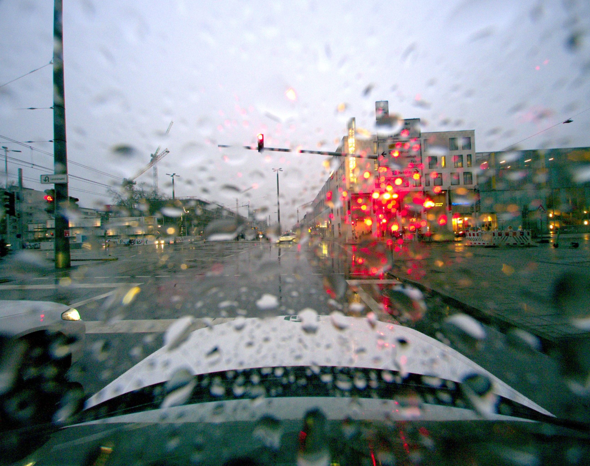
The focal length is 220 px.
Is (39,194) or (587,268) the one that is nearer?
(587,268)

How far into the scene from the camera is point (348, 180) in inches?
438

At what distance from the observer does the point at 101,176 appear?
35.7 ft

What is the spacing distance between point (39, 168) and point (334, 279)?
5189cm

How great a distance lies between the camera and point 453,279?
20.5ft

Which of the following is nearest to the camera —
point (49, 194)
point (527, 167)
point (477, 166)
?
point (477, 166)

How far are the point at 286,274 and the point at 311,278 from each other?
49.4m

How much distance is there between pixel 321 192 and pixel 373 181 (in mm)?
45832

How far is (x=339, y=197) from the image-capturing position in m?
51.1

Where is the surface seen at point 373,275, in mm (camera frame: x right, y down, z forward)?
(2540, 1481, 7496)

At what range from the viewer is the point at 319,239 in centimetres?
5689

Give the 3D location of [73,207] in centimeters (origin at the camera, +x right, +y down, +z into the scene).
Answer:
(-1073, -112, 1050)

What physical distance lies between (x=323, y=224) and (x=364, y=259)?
4514 cm

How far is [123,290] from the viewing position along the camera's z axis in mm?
6154

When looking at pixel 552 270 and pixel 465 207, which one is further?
pixel 465 207

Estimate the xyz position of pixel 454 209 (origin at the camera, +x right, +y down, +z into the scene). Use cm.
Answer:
(3355, -472, 4766)

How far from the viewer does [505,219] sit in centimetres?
1634

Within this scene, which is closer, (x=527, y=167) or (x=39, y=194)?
(x=39, y=194)

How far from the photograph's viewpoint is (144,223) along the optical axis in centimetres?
6688

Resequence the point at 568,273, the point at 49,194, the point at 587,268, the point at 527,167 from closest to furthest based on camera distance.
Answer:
the point at 568,273
the point at 587,268
the point at 49,194
the point at 527,167

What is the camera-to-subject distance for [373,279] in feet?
22.8

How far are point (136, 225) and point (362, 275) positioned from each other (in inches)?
3074

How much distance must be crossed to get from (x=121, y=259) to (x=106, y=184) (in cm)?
452
